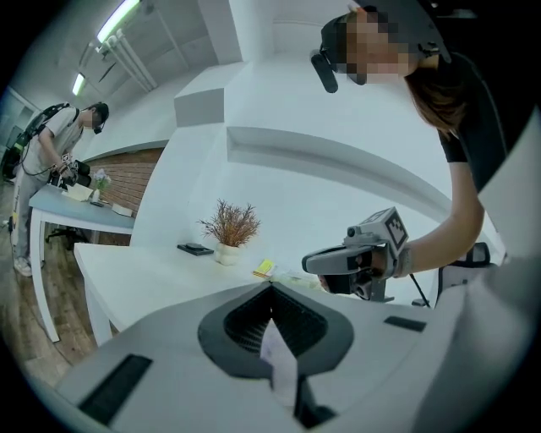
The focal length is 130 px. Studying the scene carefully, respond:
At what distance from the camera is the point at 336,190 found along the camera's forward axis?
27.02 inches

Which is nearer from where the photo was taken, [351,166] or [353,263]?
[353,263]

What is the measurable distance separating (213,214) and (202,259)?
32.3 cm

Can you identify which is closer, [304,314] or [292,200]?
[304,314]

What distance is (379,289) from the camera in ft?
0.508

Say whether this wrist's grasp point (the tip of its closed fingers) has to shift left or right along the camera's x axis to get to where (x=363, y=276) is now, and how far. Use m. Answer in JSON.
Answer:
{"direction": "right", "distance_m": 0.151}

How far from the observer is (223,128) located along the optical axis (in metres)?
0.632

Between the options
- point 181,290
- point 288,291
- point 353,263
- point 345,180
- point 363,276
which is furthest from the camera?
point 345,180

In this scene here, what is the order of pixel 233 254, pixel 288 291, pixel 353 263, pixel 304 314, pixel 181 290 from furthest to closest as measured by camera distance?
pixel 233 254
pixel 181 290
pixel 353 263
pixel 288 291
pixel 304 314

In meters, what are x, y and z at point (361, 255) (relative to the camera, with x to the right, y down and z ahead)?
(0.130, 0.055, 0.157)

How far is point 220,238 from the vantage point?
0.504 meters

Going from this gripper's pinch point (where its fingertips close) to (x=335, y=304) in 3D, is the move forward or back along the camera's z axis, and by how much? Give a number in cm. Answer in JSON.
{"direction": "back", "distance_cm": 4.8}

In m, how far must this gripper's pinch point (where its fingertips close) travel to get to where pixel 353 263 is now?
0.116

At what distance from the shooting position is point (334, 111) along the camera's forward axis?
2.021ft

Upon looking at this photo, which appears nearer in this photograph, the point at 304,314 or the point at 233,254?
the point at 304,314

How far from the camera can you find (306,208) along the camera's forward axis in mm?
686

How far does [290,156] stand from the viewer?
74.1 cm

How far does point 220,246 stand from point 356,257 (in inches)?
18.94

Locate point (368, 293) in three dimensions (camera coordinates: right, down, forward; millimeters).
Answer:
(162, 127, 164)

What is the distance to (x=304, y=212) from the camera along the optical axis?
0.683 m

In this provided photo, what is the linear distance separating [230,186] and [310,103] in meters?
0.746

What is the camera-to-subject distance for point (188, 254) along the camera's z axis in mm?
461

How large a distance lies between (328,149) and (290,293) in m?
0.778

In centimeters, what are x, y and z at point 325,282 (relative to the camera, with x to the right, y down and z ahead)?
(9.8, 11.5, 20.3)

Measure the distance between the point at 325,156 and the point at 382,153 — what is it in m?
0.345

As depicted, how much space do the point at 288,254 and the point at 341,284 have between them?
463mm

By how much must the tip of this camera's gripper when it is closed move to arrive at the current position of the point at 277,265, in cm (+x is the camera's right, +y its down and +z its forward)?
(2.9, 19.5, 53.5)
